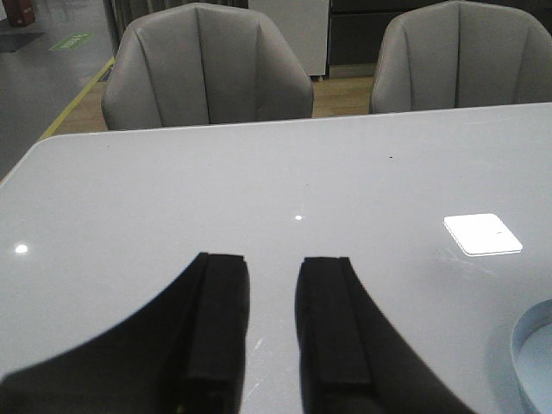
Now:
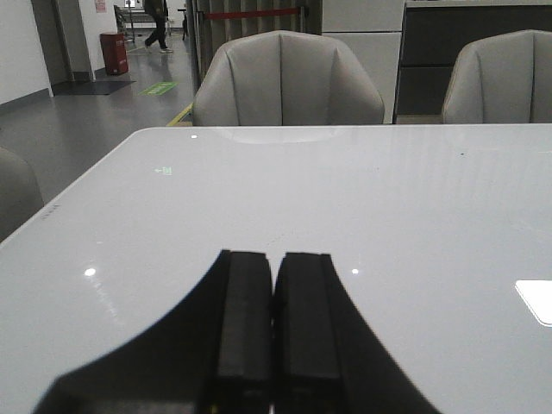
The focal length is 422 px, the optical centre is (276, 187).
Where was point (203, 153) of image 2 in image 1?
[116, 173]
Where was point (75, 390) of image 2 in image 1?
on the gripper
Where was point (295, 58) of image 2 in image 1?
[215, 35]
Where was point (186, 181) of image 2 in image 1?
[97, 220]
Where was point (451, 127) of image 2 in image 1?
[380, 118]
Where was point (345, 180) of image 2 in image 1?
[273, 205]
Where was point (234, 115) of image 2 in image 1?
[152, 106]
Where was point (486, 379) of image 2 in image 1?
out of view
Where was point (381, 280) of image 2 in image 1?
hidden
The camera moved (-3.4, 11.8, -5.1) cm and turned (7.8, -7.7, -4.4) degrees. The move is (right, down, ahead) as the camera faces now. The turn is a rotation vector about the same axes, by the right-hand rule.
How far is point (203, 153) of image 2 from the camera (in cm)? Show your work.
Match in image 1: (116, 173)
Lens distortion: small
Without the rotation = (116, 173) rotated by (-7.8, 7.7, 4.4) degrees = (177, 220)
Disparity in y = 220 − 153 = 67 px
Pixels from centre = 220 − 187 = 33 px
Depth = (focal length × move down − pixels from centre × move ahead) / disparity = (422 × 11.8 − 33 × (-5.1)) / 67 = (4979.6 − (-168.3)) / 67 = 5147.9 / 67 = 76.8 cm
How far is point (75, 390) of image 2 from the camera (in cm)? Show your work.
Match in image 1: it moves with the camera, so can't triangulate
Estimated depth ≈ 6.0 cm
